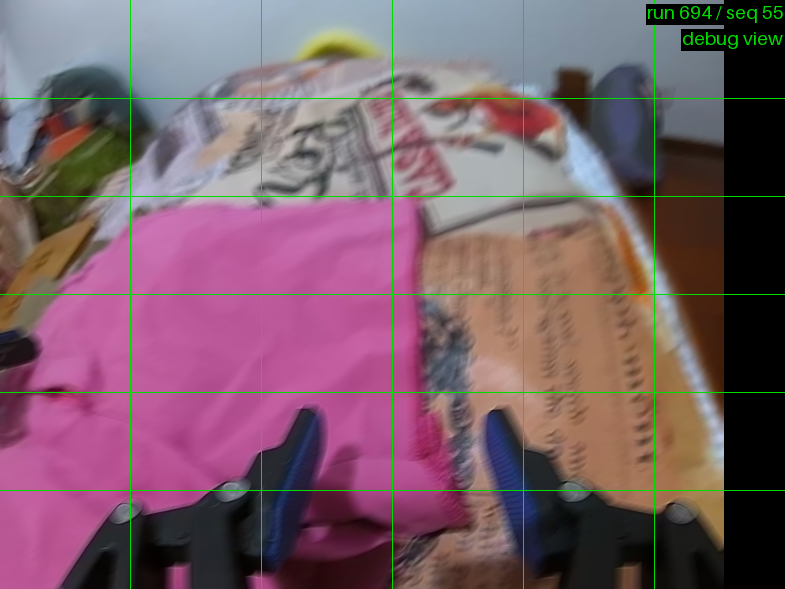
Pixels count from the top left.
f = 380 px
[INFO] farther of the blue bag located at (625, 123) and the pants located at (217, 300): the blue bag
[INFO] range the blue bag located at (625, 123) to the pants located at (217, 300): 51 in
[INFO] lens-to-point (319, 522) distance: 5 in
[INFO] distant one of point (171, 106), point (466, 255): point (171, 106)
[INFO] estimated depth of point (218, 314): 8 in
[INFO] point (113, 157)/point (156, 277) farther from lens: point (113, 157)
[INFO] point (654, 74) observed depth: 37 in
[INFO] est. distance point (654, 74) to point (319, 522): 66 in
